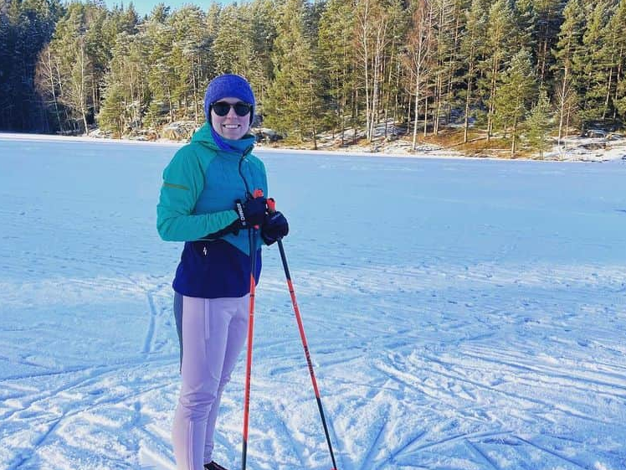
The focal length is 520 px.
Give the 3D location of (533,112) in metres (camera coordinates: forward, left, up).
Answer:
(34.33, -14.95, 8.28)

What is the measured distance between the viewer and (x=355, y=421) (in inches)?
130

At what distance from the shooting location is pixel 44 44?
6648cm

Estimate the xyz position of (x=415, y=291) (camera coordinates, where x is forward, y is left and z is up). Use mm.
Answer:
(6008, -1210, -673)

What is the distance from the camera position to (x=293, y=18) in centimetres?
4899

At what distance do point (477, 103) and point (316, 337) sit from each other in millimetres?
43313

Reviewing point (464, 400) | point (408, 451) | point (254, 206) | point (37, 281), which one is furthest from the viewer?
point (37, 281)

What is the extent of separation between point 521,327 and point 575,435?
1.92 m

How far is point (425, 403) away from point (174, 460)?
5.42ft

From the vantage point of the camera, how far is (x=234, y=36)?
50.1 meters

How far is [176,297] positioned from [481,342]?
10.2 ft

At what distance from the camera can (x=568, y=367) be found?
4.00 m

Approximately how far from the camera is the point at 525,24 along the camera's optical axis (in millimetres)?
44391

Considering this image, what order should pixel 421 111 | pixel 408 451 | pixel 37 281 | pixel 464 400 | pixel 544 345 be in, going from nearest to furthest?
pixel 408 451, pixel 464 400, pixel 544 345, pixel 37 281, pixel 421 111

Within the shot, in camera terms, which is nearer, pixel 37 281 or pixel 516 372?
pixel 516 372

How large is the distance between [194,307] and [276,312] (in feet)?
10.0

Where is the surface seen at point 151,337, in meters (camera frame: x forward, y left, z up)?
(4.68, 1.40, -0.90)

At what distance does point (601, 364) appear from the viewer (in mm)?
4030

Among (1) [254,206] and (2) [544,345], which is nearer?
(1) [254,206]

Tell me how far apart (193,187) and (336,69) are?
44.6 metres

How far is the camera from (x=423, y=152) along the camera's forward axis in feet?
124

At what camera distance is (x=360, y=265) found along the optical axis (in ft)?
23.2

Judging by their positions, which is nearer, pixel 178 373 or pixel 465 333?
pixel 178 373
